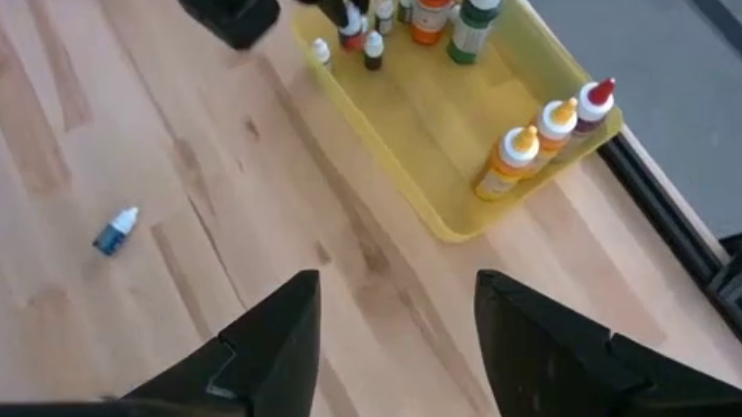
When the gripper slides sideways to push the small bottle at pixel (481, 2), which side of the gripper trails, left or right, from the camera's view?
left

Would the red cap at pixel (600, 94) get closer to the centre if the camera's view shifted left?
no

Which piece, left or right, would the small bottle at pixel (481, 2) land in if the picture were sliced top to bottom at a point between the small bottle at pixel (481, 2) and the red cap at pixel (600, 94)?
left

